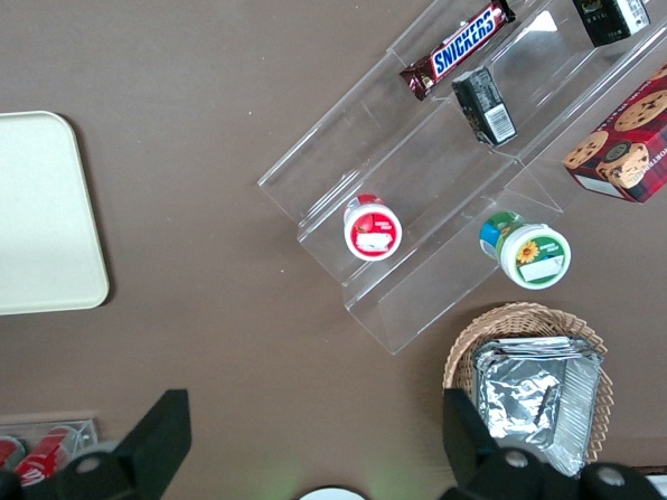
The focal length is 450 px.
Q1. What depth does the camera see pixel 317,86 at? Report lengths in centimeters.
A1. Somewhere near 52.6 centimeters.

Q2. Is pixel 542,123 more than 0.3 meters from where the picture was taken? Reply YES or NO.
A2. YES

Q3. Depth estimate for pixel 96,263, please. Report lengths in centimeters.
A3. Around 58.5 centimeters.

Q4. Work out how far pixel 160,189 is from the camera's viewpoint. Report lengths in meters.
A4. Depth: 0.561 meters.

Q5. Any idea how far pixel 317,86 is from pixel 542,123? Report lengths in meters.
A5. Around 0.271 meters.

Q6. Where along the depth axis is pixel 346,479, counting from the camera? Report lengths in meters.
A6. Estimated at 0.697 meters.

